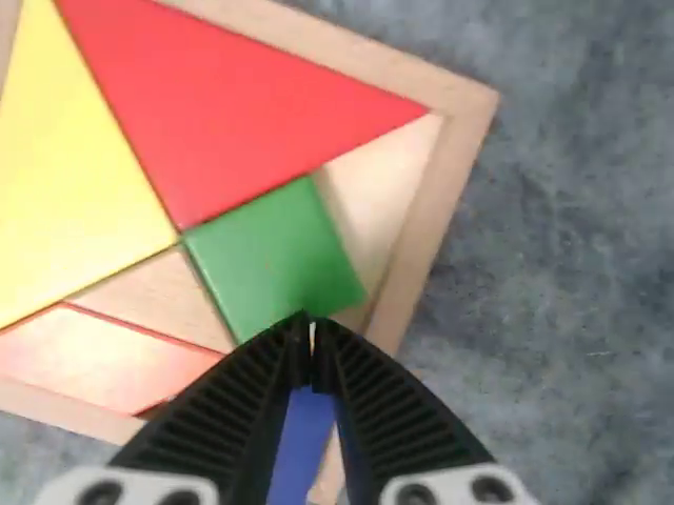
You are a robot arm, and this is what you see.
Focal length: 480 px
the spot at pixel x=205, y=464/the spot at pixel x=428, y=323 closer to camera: The spot at pixel x=205, y=464
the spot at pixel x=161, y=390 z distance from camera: 131 millimetres
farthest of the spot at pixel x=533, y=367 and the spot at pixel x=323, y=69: The spot at pixel x=533, y=367
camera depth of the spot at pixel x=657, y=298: 135 millimetres
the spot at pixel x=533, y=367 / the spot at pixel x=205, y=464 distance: 99 millimetres
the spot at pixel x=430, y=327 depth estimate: 138 millimetres
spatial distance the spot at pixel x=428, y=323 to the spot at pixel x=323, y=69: 75 millimetres
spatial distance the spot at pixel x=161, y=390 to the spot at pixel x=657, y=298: 141 millimetres
